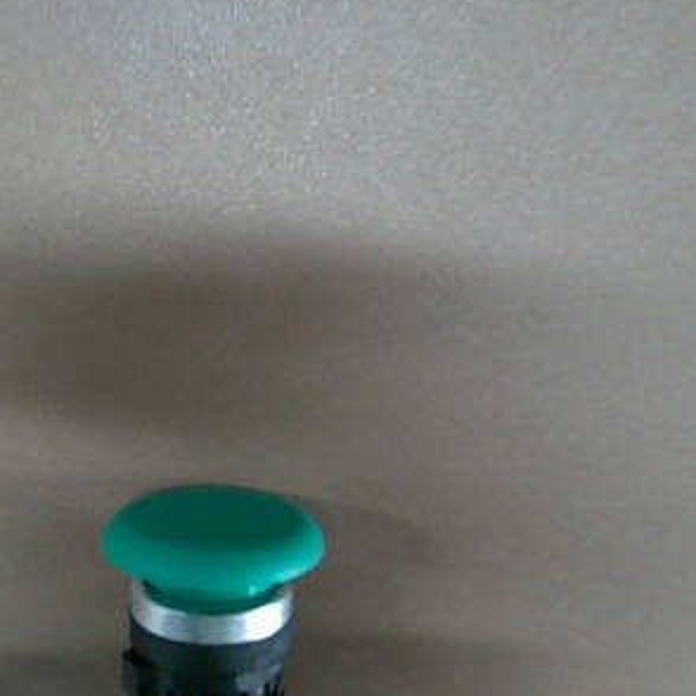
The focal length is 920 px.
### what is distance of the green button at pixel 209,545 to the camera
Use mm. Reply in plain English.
From the viewpoint of this photo, the green button at pixel 209,545 is 159 millimeters away.

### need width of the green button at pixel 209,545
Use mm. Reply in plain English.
The real-world width of the green button at pixel 209,545 is close to 38 millimeters.

